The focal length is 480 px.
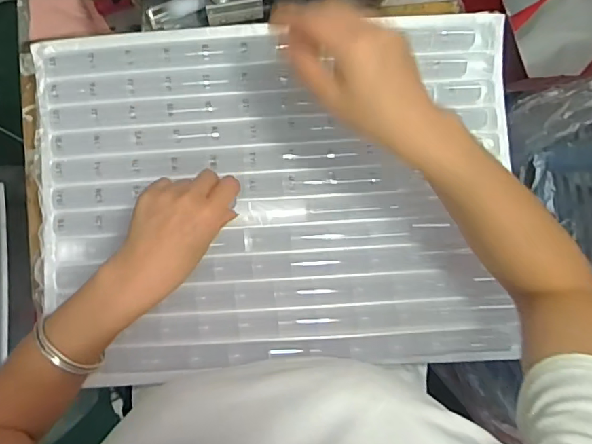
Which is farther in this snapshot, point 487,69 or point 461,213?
point 487,69

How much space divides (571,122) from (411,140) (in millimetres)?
461

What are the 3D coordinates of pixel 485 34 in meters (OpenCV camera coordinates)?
(0.183, -0.184, 0.477)

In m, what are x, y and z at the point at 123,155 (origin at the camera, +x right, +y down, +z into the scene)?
(-0.170, -0.065, 0.450)

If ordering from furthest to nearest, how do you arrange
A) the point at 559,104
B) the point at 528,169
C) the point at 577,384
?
the point at 528,169
the point at 559,104
the point at 577,384

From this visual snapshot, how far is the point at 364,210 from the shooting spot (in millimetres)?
478

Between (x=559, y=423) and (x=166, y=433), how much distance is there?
0.205 m

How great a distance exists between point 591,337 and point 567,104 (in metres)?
0.453

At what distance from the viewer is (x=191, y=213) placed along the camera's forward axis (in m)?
0.362

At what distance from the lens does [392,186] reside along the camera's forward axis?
47.4 cm

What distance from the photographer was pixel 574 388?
0.293 m

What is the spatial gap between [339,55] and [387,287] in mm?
247

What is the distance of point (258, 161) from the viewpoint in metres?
0.464

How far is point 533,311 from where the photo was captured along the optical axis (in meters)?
0.360

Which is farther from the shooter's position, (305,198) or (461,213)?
(305,198)

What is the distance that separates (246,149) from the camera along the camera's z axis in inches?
18.24

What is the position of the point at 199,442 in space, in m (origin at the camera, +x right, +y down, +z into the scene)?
(-0.049, 0.109, 0.247)

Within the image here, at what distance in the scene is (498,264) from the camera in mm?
372

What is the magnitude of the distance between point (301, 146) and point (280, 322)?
169 mm

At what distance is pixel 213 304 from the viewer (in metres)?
0.459

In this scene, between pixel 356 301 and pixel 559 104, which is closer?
pixel 356 301

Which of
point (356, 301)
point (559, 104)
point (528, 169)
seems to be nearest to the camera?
point (356, 301)

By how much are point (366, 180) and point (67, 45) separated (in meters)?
0.323
